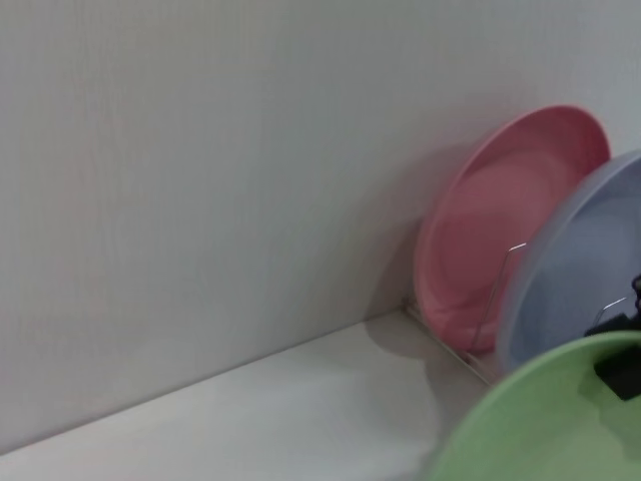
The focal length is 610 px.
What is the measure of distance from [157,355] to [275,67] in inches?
7.97

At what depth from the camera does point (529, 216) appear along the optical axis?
49.0 cm

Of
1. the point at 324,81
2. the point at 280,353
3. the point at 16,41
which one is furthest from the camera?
the point at 280,353

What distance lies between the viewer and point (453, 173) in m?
0.402

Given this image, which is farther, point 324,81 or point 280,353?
point 280,353

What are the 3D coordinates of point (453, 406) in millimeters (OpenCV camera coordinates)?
(100, 117, 440)

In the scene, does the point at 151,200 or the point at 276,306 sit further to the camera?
the point at 276,306

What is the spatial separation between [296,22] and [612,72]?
1.043ft

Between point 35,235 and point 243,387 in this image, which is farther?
point 243,387

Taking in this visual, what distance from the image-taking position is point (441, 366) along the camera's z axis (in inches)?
18.63

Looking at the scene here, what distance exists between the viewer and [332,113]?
1.228 ft

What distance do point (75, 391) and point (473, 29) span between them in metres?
0.345

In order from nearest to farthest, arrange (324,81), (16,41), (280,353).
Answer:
1. (16,41)
2. (324,81)
3. (280,353)

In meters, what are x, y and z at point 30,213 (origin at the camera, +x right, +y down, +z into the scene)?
(-0.142, -0.015, 0.308)

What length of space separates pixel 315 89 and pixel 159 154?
9.9cm

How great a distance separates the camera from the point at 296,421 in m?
0.419

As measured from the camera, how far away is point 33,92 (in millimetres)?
279

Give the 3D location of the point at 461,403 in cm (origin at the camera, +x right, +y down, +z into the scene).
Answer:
(10.6, 11.6, 44.3)

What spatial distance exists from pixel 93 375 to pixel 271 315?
0.127 meters

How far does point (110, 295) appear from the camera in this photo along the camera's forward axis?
35.9 cm

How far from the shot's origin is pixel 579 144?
18.47 inches

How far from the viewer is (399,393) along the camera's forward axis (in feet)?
1.467

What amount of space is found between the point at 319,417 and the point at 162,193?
0.192m
